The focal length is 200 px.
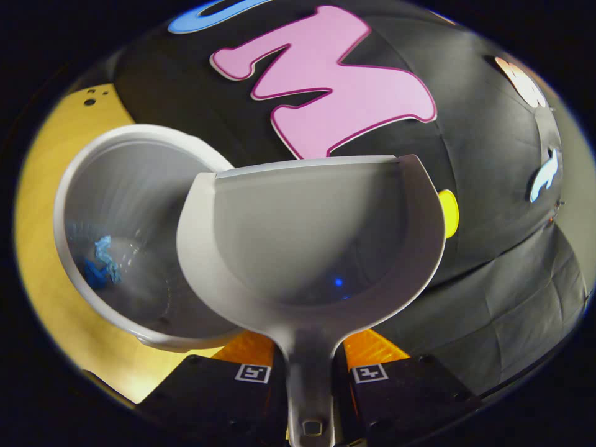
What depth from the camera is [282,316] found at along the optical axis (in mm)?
124

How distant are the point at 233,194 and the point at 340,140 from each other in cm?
22.6

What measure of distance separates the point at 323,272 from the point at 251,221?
0.249 feet

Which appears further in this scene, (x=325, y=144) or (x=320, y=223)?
(x=325, y=144)

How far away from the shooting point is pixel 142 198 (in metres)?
0.182

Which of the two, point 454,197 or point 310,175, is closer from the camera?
point 310,175

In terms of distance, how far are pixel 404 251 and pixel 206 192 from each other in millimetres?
178

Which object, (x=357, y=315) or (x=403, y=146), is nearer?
(x=357, y=315)

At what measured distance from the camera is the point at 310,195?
0.161 m

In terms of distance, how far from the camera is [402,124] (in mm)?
276

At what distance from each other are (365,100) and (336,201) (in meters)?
0.252

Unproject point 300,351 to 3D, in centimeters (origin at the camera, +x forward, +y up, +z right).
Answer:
(9.0, -8.1, 0.0)

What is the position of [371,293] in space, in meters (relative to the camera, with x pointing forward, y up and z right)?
(0.129, -0.057, 0.053)

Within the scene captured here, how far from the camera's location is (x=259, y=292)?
14.7 centimetres

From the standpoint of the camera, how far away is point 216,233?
16.7 centimetres

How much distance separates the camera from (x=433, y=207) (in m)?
0.120

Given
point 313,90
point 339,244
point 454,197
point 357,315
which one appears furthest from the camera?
point 454,197

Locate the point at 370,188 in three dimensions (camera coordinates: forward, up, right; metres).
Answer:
(0.155, 0.033, 0.060)

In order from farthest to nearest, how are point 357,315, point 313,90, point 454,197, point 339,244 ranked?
point 454,197 > point 313,90 > point 339,244 > point 357,315

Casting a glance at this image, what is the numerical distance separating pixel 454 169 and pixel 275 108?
0.381m

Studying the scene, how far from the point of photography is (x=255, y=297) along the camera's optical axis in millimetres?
142

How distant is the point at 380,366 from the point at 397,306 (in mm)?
49

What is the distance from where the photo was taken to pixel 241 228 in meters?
0.165
